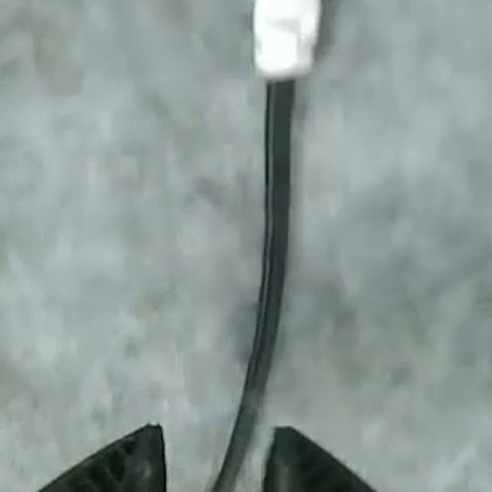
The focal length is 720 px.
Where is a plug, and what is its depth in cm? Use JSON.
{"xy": [285, 22], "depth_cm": 11.1}
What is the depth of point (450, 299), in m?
0.136
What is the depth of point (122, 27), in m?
0.114
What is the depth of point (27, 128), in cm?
12.3
